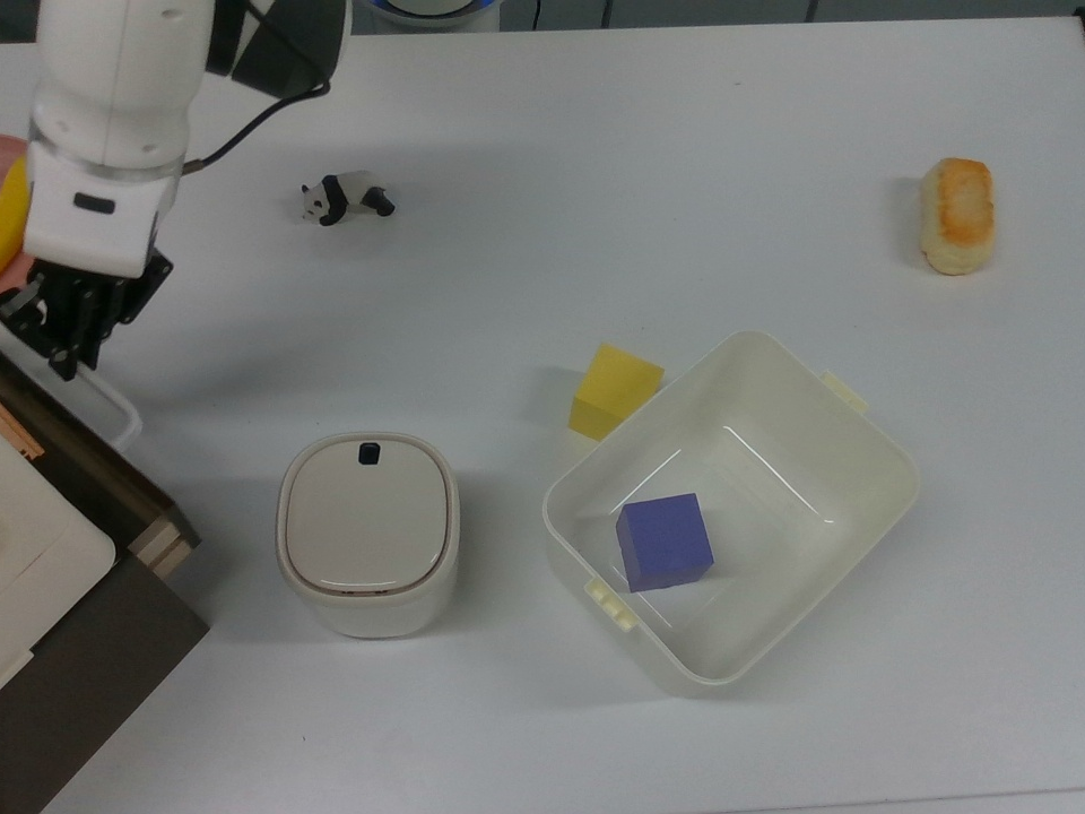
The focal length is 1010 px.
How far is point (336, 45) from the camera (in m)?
0.629
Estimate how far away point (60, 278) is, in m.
0.648
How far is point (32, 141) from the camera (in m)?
0.575
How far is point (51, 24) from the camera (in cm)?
51.5
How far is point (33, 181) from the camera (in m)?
0.571
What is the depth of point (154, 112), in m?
0.549
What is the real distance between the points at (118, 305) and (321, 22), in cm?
24.9
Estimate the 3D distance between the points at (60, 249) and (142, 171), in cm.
6.5
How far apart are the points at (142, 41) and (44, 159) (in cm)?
10.4
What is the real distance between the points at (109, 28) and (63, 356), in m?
0.292
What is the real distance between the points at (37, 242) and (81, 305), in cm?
12.4
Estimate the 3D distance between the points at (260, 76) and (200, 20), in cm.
10.4
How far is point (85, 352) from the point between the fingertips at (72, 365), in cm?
1.8
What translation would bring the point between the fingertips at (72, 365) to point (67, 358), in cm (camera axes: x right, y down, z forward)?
0.8, -0.4, -2.7
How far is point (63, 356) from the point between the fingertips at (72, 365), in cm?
3.3
